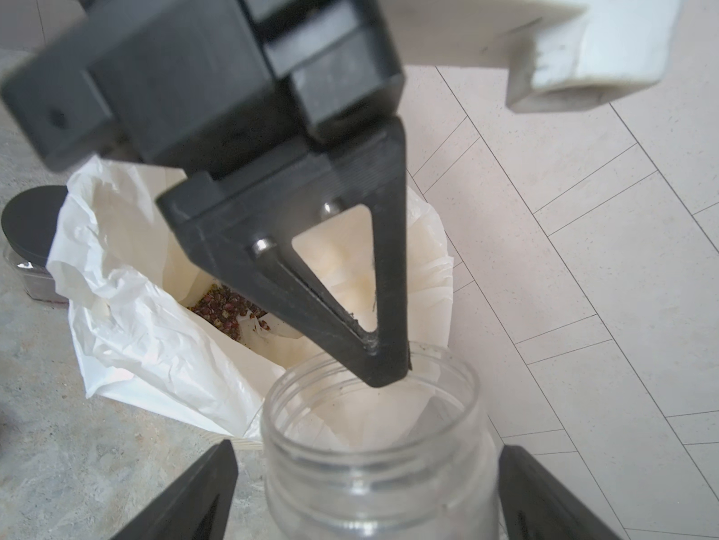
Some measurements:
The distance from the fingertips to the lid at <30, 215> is 402mm.
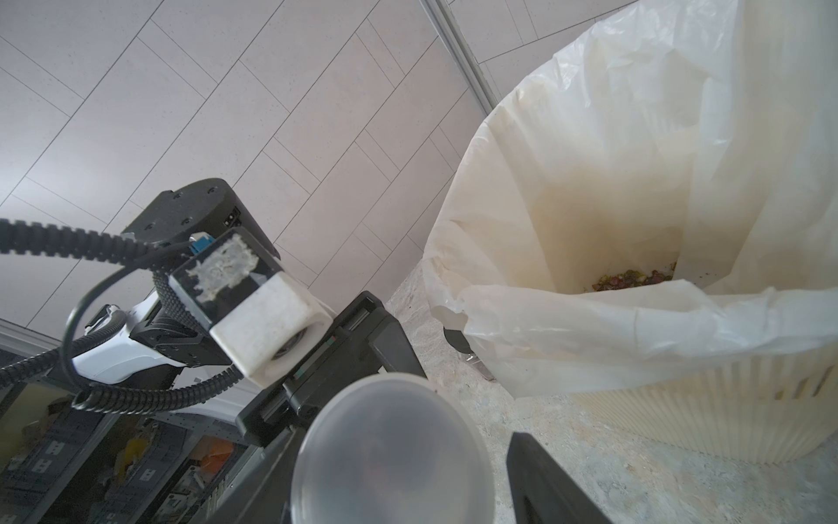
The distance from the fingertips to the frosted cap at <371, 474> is 18mm.
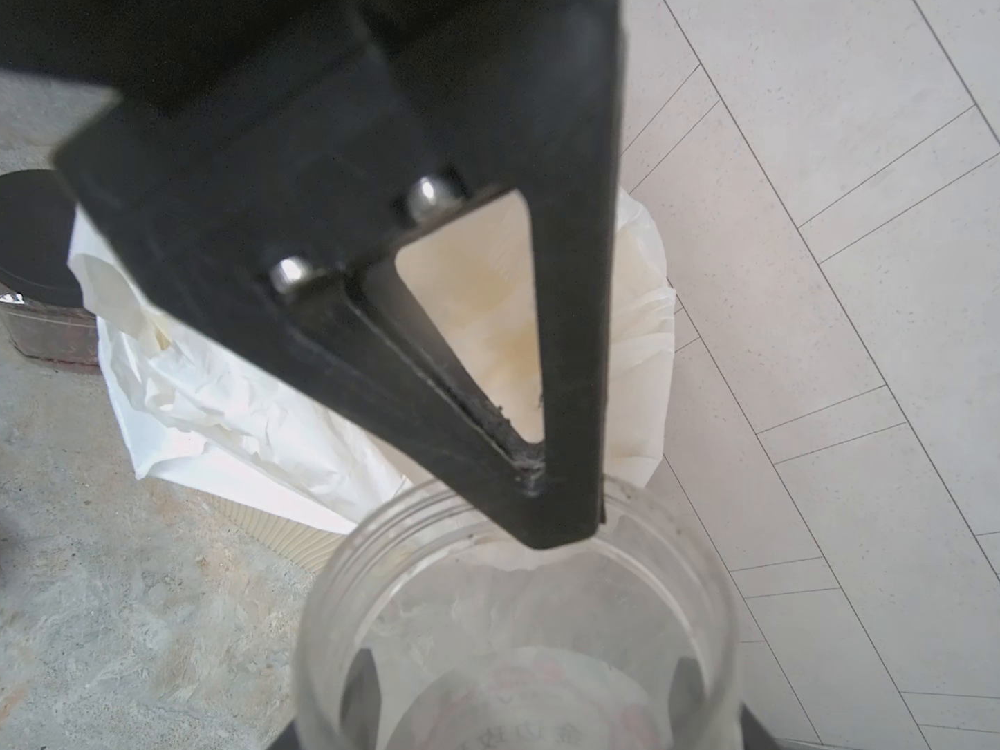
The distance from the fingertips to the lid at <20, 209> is 410mm.
